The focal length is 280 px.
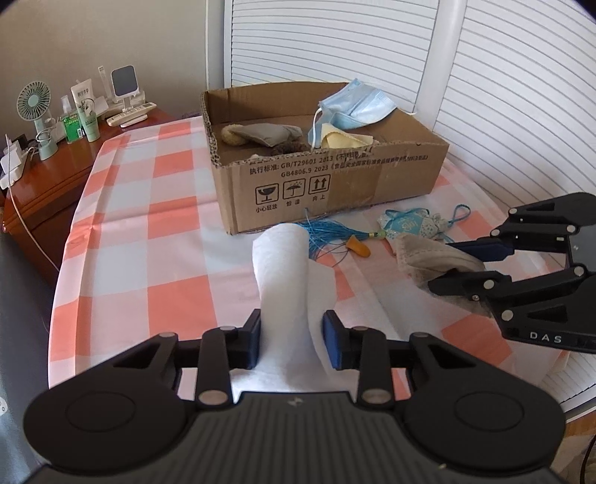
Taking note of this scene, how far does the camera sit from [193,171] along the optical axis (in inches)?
12.82

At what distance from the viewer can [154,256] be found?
9.25 inches

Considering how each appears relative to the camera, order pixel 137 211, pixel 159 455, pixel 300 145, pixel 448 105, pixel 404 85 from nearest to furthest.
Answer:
pixel 159 455 < pixel 137 211 < pixel 300 145 < pixel 448 105 < pixel 404 85

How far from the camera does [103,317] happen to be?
188 millimetres

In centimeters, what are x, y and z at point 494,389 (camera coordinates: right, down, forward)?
(5.2, 3.6, 5.2)

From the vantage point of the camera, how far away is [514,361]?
17.6cm

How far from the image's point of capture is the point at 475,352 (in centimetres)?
18.7

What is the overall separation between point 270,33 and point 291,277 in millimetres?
825

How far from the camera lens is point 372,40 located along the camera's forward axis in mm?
464

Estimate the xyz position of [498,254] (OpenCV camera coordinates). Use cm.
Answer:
(15.0, 0.3, 16.4)

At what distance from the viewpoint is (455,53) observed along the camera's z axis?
0.33 meters

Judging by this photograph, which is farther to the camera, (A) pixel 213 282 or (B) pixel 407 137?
(B) pixel 407 137

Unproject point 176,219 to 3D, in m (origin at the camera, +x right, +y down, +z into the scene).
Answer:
(-0.121, -0.032, 0.268)

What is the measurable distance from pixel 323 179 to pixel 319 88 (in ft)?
0.88

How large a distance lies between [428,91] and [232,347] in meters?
0.54

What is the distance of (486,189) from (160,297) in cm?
55.4

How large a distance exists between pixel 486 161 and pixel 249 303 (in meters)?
0.48

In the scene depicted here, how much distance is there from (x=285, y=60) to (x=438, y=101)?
1.539 feet

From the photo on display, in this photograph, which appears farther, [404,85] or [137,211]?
[404,85]

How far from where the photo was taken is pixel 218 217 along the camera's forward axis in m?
0.27

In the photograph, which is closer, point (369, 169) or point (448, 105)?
point (369, 169)

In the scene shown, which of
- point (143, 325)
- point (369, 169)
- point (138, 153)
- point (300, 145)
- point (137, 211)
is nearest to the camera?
point (143, 325)

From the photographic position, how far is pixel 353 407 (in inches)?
2.18
